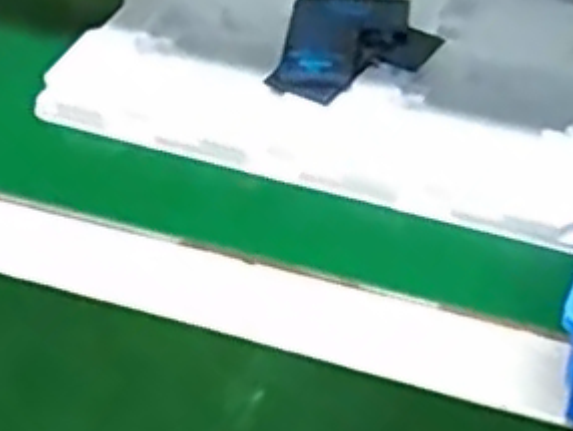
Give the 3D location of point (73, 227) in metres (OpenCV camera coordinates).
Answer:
(-0.095, 0.006, 0.524)

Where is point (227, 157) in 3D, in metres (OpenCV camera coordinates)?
(-0.027, -0.027, 0.540)

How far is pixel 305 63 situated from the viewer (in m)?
0.569

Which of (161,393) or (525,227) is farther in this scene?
(525,227)

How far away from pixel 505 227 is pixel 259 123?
5.34 inches

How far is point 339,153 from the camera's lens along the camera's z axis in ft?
1.790

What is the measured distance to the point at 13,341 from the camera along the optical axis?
464 mm

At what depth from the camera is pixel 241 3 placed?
644 millimetres

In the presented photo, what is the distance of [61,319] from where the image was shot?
0.475 meters

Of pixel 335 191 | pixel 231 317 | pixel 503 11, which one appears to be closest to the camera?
pixel 231 317

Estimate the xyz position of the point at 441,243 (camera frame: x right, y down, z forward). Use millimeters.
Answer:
(70, 13, 511)

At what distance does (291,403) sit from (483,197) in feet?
0.469

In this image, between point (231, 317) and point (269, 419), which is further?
point (231, 317)

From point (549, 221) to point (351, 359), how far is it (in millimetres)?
113

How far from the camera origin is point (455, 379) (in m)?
0.441

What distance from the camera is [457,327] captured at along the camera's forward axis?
1.529 feet

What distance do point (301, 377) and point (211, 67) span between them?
210 mm

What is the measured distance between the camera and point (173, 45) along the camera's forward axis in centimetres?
61.4

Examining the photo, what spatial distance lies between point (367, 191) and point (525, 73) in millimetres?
122

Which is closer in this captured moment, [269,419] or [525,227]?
[269,419]

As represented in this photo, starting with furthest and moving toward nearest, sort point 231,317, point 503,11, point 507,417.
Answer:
point 503,11, point 231,317, point 507,417

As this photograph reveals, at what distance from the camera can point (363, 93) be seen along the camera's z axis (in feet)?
1.864

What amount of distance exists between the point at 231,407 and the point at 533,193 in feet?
0.575
